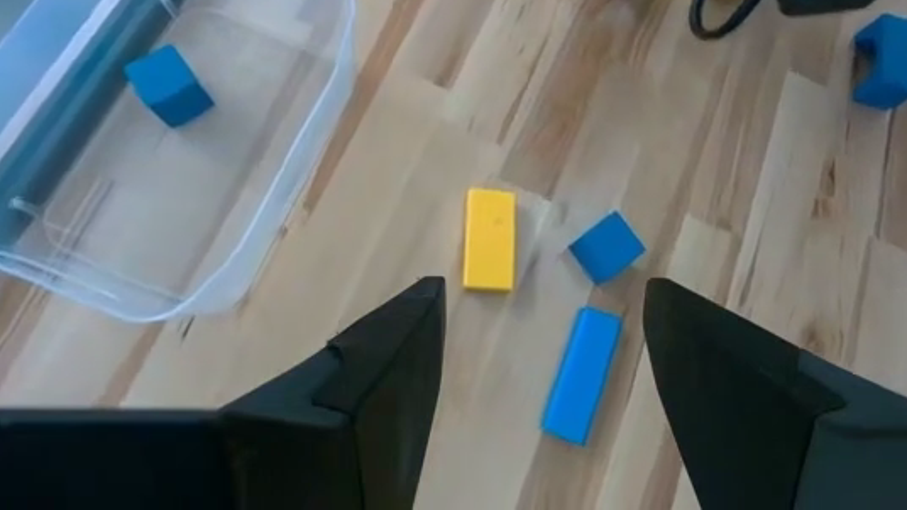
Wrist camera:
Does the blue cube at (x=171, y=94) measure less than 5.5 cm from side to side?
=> Yes.
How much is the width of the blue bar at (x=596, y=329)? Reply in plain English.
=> Width-wise, the blue bar at (x=596, y=329) comes in at 2.9 cm.
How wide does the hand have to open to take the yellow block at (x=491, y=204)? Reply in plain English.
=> A grasp on the yellow block at (x=491, y=204) requires a jaw opening of about 3.0 cm.
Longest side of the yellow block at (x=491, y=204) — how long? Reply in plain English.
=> The true length of the yellow block at (x=491, y=204), not its pixel size, is 6.0 cm.
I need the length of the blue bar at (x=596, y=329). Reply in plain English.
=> The estimate for the length of the blue bar at (x=596, y=329) is 7.5 cm.
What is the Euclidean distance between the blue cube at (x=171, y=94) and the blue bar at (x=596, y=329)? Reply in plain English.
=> Measured point to point, the blue cube at (x=171, y=94) and the blue bar at (x=596, y=329) are 27.8 cm apart.
